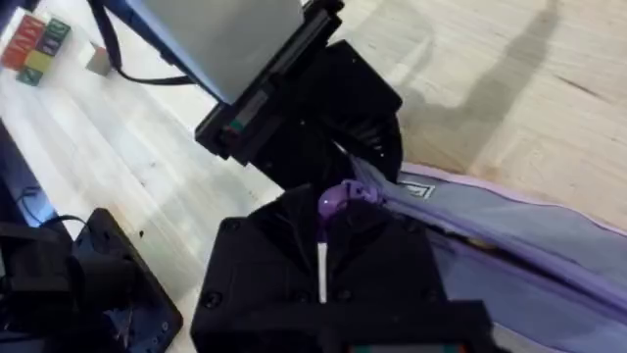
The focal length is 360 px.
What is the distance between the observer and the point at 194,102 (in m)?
0.429

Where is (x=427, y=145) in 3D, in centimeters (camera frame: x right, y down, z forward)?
(9.1, -2.2, 29.8)

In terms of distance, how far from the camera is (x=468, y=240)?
246mm

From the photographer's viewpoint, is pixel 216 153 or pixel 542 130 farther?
pixel 542 130

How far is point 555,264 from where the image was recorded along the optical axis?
0.220 m

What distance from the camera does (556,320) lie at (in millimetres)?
222

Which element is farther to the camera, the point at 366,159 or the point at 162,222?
the point at 162,222

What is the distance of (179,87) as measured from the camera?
44.6 centimetres

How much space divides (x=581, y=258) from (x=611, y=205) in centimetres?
5.0

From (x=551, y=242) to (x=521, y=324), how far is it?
0.187ft

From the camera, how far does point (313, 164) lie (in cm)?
20.0

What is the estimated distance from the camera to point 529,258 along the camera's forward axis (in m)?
0.227

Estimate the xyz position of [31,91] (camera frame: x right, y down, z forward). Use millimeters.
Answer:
(-479, -134, 599)

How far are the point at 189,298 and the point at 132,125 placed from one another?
0.796 ft

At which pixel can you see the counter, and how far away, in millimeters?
(509, 88), 279 millimeters

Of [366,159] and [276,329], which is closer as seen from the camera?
[276,329]

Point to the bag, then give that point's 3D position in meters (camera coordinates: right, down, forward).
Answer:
[509, 235], at (0.125, 0.042, 0.234)

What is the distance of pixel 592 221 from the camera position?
0.739 ft

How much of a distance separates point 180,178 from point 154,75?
0.513 ft
